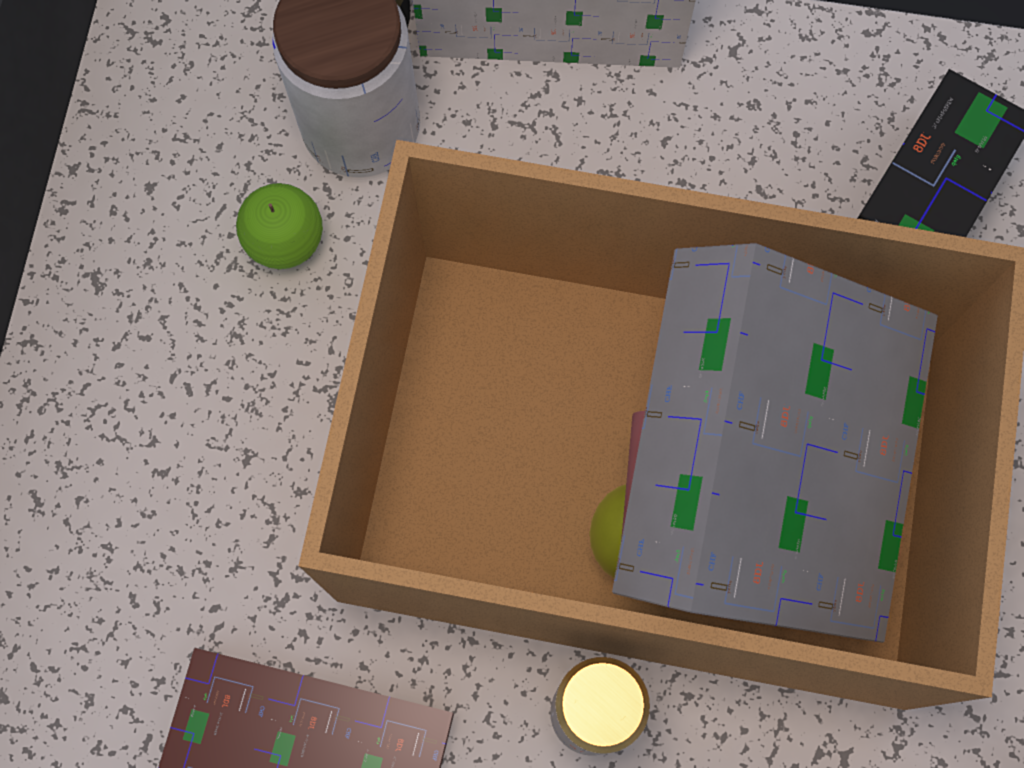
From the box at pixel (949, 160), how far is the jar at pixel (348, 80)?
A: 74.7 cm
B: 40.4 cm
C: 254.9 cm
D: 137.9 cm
B
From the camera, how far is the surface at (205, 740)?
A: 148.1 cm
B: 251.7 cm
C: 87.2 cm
C
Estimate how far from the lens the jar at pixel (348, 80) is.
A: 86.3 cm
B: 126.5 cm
A
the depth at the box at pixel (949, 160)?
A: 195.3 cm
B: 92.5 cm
B
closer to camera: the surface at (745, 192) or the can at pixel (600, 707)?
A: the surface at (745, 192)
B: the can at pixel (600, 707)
B
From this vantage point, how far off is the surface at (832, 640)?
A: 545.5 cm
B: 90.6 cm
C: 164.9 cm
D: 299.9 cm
B
